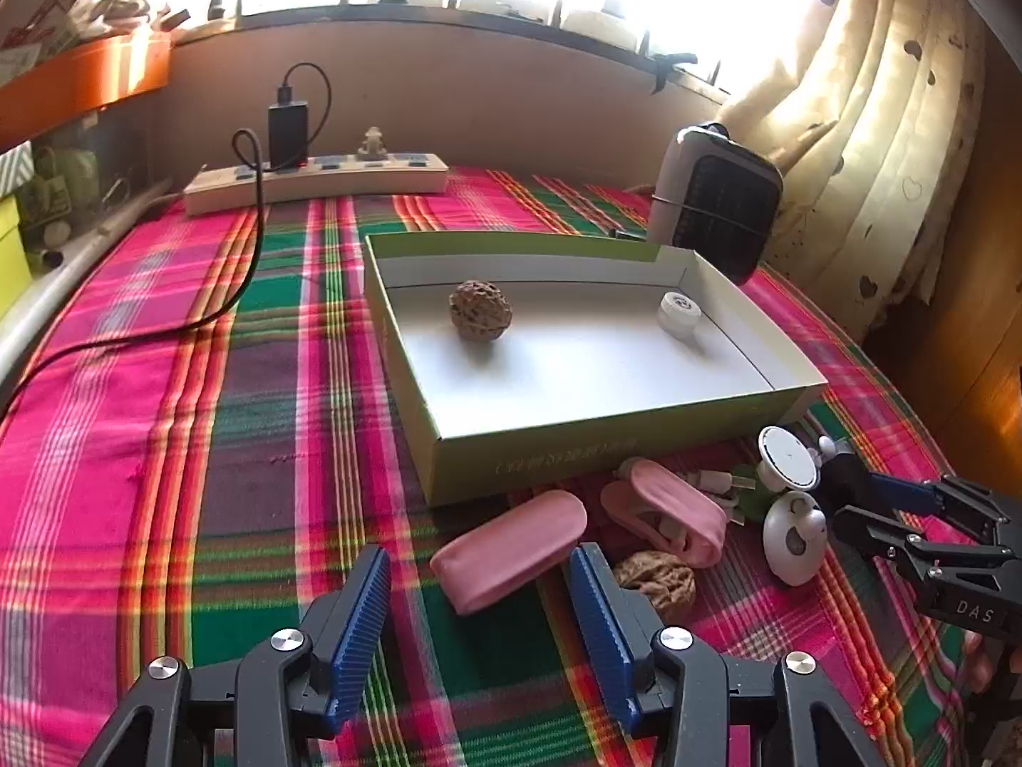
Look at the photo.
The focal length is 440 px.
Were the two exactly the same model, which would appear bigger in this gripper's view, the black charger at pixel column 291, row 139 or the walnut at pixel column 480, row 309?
the walnut
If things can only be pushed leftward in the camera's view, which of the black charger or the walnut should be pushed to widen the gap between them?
the black charger
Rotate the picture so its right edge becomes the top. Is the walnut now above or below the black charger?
above
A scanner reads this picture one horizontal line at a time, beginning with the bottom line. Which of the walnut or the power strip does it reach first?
the walnut
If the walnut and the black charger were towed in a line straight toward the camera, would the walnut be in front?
yes
